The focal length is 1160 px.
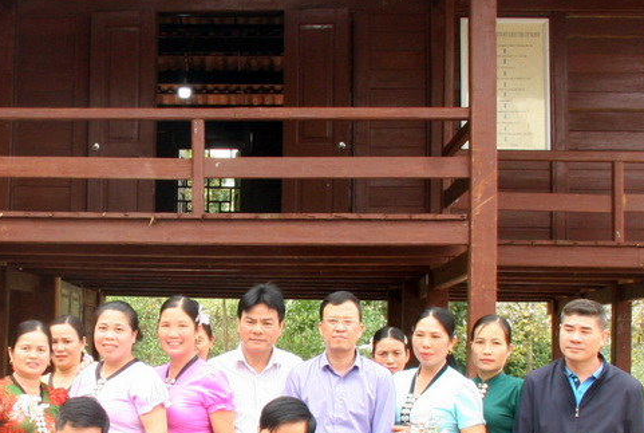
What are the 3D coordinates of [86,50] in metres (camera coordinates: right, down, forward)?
(-2.10, -1.48, 10.30)

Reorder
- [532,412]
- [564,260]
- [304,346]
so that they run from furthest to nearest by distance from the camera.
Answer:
[304,346] > [564,260] > [532,412]

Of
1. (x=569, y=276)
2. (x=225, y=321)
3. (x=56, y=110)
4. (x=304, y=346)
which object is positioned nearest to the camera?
(x=56, y=110)

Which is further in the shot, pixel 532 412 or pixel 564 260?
pixel 564 260

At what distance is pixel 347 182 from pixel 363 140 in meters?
0.40

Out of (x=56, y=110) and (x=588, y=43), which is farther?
(x=588, y=43)

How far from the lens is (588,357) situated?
4.73m

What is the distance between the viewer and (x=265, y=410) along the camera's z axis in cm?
398

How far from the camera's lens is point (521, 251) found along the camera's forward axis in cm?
942

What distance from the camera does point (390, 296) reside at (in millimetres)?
12952

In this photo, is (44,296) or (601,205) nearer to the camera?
(601,205)

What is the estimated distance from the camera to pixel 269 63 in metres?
13.3

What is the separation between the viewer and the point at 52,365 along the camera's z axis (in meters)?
5.09

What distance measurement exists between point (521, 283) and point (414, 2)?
11.4 feet

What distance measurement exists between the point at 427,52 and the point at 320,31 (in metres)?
0.94

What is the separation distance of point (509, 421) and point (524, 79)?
5899 millimetres

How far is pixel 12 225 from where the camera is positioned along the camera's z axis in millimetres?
7895

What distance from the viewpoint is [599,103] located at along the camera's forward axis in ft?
34.5

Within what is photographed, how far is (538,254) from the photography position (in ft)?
31.0

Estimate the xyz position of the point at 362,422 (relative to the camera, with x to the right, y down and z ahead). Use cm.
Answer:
(16, 84, 474)

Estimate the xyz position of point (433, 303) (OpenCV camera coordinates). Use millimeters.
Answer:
(977, 784, 10575)

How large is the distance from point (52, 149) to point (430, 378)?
20.1 ft

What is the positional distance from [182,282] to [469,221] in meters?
5.76
